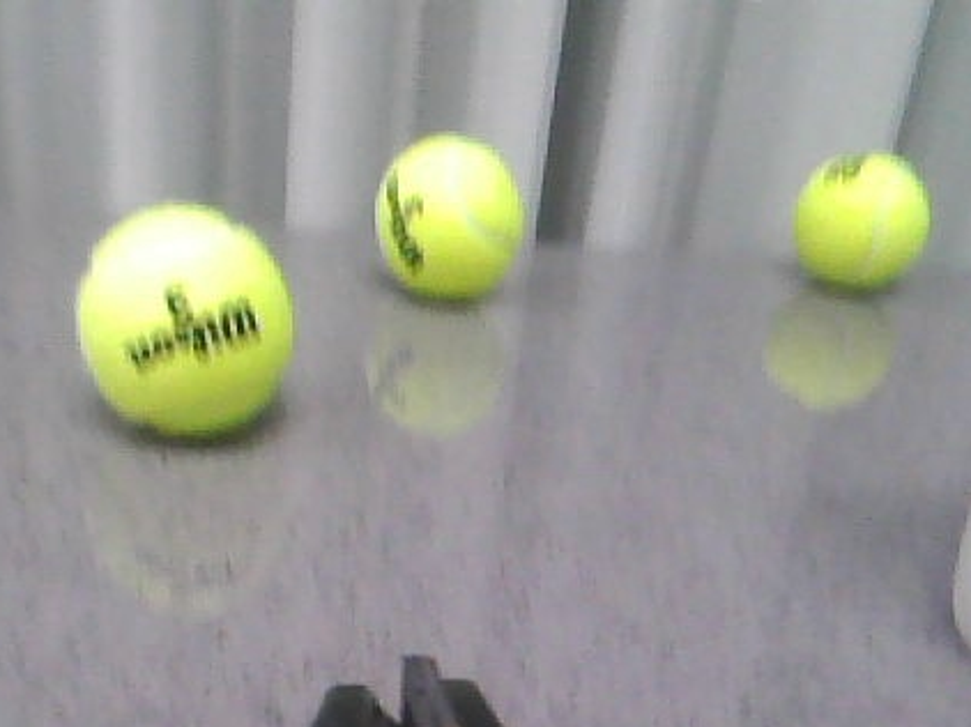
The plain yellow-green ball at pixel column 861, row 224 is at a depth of 570 millimetres.
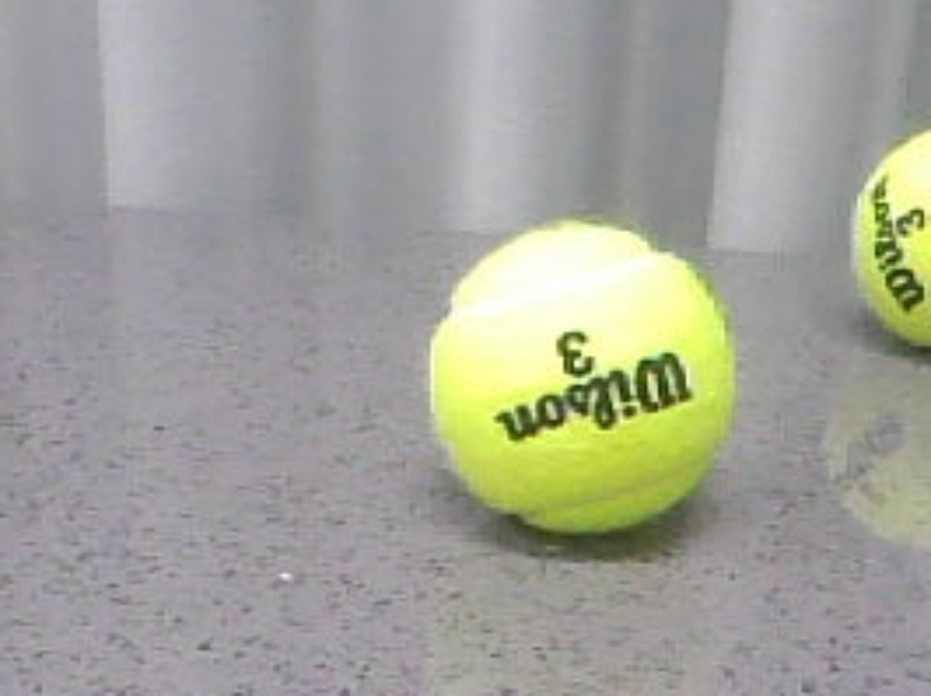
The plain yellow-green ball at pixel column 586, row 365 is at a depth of 350 millimetres.
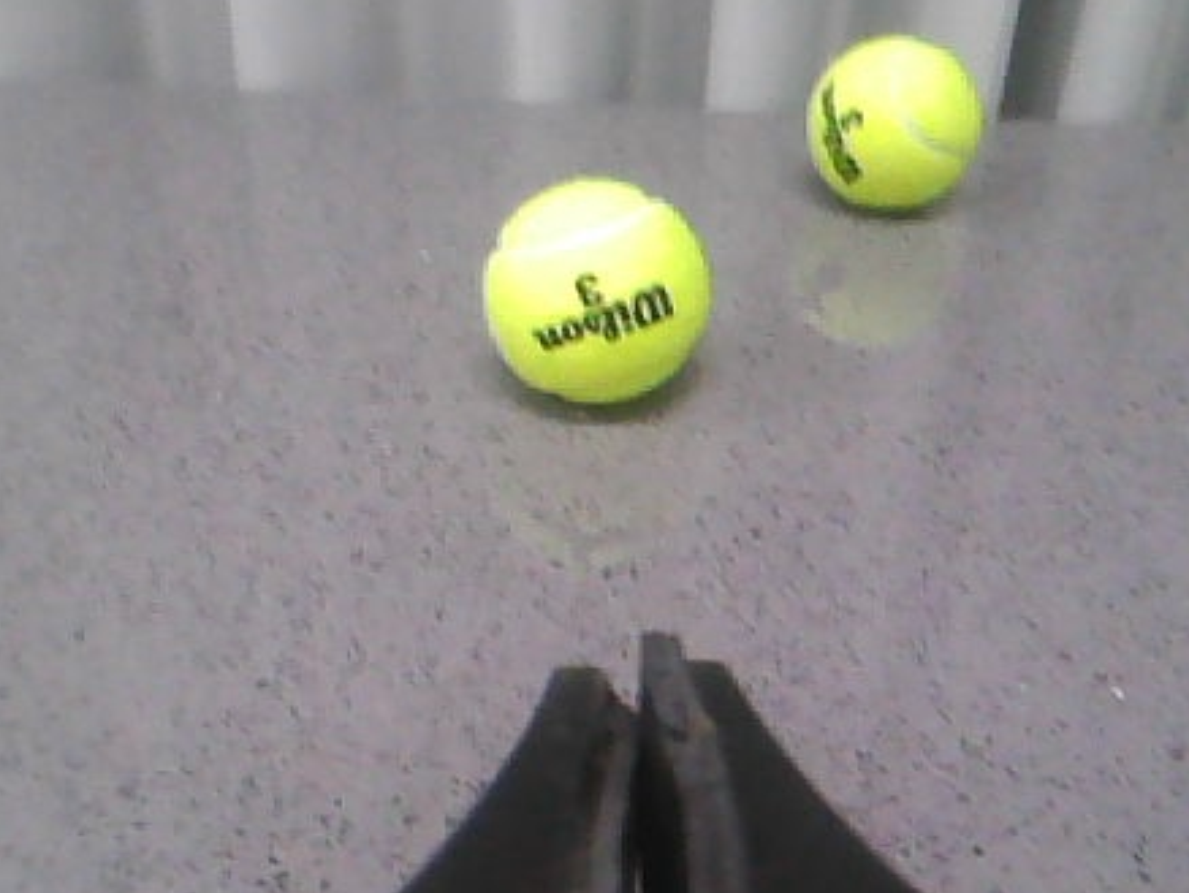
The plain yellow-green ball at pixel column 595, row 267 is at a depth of 371 millimetres.
